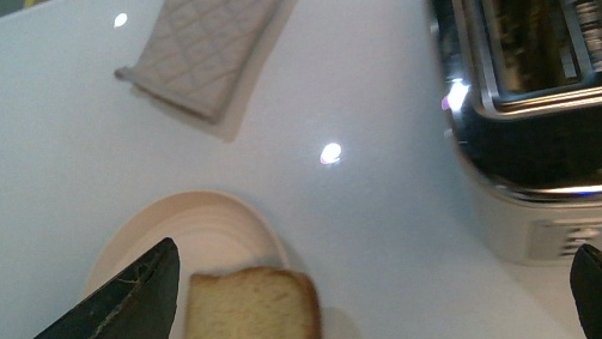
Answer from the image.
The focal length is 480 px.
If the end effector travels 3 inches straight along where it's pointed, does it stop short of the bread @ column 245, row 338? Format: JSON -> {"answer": true}
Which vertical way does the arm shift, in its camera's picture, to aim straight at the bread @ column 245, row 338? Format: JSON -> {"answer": "down"}
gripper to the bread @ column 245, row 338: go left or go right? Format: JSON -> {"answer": "left"}
